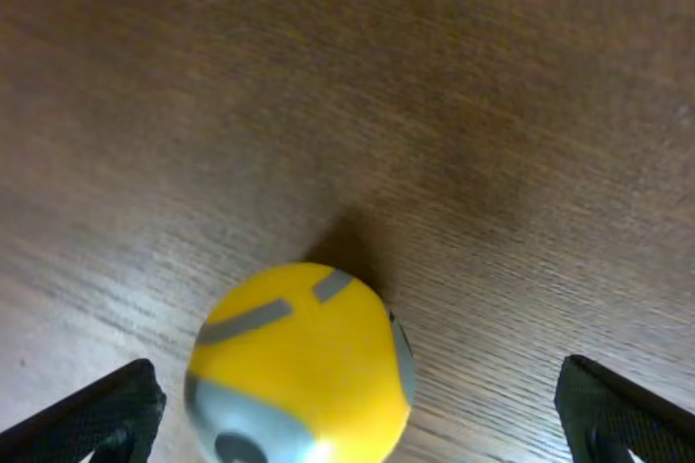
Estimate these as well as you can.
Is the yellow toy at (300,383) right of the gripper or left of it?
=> Left.
